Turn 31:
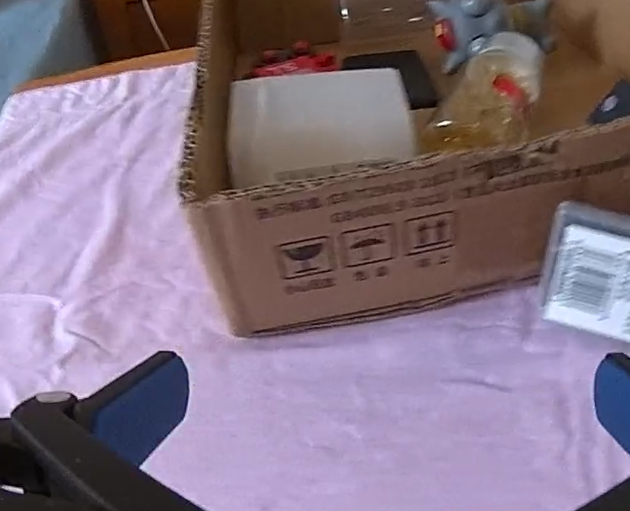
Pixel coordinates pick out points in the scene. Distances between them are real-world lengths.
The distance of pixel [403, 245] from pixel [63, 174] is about 23.8 centimetres.
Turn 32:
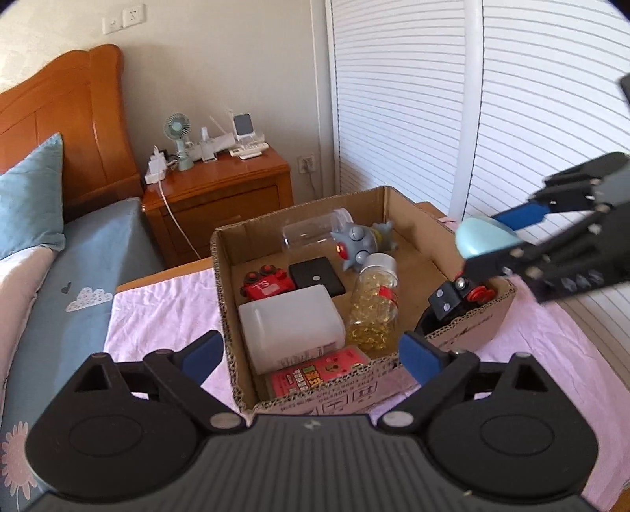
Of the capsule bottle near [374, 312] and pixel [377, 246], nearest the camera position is the capsule bottle near [374, 312].
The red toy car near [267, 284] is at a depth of 31.0 centimetres.
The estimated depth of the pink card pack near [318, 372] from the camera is 23.4 centimetres.
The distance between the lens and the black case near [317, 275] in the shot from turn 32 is 34.5 centimetres.
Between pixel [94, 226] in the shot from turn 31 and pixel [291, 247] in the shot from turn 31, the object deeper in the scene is pixel [94, 226] in the shot from turn 31.
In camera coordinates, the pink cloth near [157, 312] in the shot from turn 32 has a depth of 34.6 centimetres.
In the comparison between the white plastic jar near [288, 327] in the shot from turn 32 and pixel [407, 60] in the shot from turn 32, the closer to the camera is the white plastic jar near [288, 327] in the shot from turn 32.
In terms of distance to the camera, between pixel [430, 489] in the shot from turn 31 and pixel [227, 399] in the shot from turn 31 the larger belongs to pixel [227, 399] in the shot from turn 31.
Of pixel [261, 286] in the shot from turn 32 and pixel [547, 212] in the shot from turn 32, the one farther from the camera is pixel [261, 286] in the shot from turn 32.
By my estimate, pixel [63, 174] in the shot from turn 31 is 37.1 centimetres from the camera.
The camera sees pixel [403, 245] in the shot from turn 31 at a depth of 24.1 centimetres.
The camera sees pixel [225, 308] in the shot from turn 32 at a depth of 25.1 centimetres.
